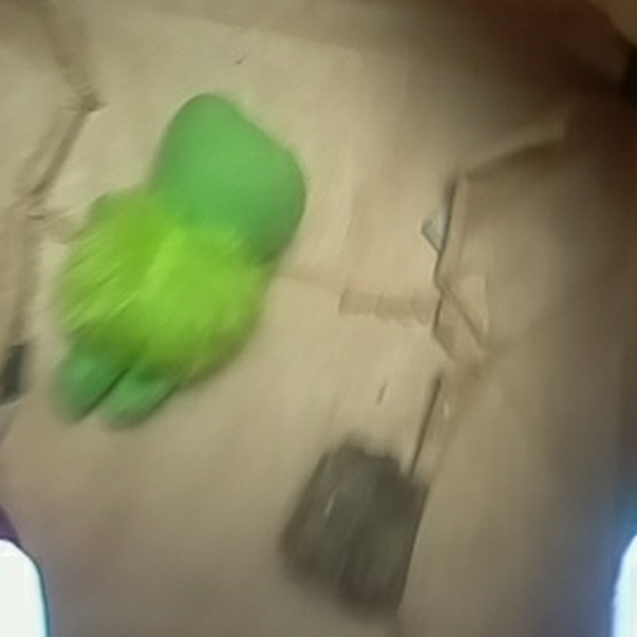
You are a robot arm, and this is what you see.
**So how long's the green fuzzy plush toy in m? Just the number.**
0.075

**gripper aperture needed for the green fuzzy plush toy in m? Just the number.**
0.043

